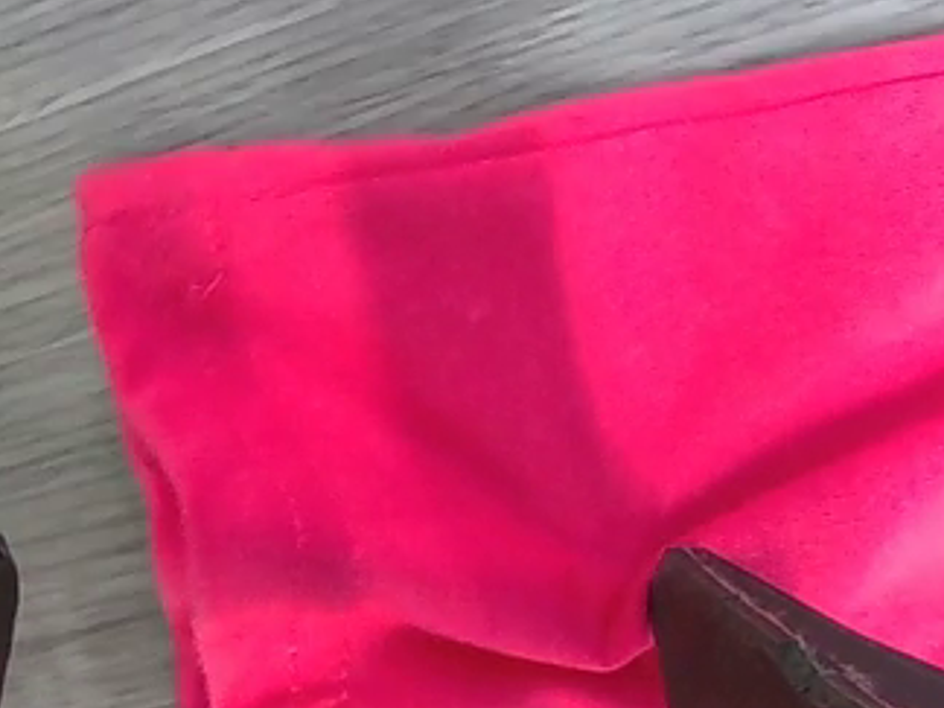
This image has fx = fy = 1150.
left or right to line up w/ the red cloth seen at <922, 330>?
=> right
